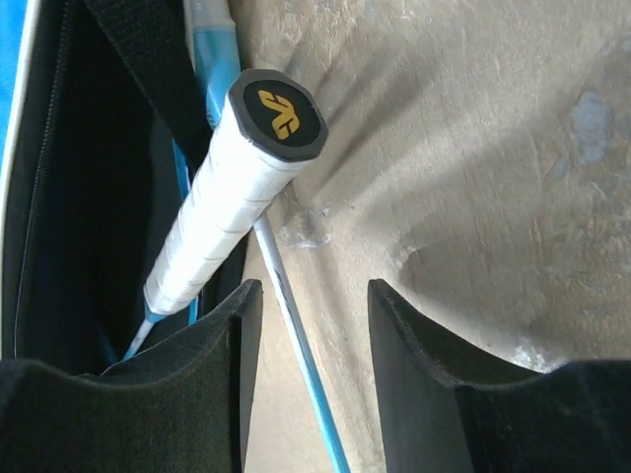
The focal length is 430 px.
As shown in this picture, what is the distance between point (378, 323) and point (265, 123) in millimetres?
65

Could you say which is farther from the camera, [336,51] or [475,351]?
[336,51]

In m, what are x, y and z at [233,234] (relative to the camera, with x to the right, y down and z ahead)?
(-0.030, -0.001, 0.155)

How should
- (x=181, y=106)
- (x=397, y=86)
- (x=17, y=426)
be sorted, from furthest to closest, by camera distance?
(x=181, y=106), (x=397, y=86), (x=17, y=426)

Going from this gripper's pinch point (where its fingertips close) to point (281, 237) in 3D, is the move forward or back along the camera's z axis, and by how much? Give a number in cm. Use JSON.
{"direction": "forward", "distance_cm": 4.5}

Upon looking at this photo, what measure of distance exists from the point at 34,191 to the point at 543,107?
0.561 feet

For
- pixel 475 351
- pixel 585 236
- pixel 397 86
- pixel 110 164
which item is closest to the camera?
pixel 475 351

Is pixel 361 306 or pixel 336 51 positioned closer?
pixel 336 51

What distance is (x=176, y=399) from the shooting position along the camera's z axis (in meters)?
0.061

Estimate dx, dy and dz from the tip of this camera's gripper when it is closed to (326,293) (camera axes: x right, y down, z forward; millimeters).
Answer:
(5, 7, 36)

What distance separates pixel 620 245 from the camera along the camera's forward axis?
10.0cm

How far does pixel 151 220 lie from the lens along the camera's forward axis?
0.732 feet

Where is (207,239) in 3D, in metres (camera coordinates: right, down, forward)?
(-0.040, 0.001, 0.159)

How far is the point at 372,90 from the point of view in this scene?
0.135 meters

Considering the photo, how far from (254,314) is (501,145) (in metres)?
0.084

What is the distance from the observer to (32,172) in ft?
0.509

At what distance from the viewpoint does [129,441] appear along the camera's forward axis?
0.173 ft

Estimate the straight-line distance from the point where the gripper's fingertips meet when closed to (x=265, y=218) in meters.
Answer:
0.037

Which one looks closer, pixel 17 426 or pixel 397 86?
pixel 17 426

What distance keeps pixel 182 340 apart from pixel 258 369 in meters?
0.173

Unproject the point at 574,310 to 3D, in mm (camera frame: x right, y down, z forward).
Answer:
(69, 20, 113)

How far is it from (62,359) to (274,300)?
0.416ft

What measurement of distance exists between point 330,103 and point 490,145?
0.191 ft

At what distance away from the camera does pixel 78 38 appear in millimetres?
145

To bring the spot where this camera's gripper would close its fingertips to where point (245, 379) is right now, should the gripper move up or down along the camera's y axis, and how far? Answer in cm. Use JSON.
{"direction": "down", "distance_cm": 2.0}

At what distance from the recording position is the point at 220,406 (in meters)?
0.086

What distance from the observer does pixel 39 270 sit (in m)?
0.190
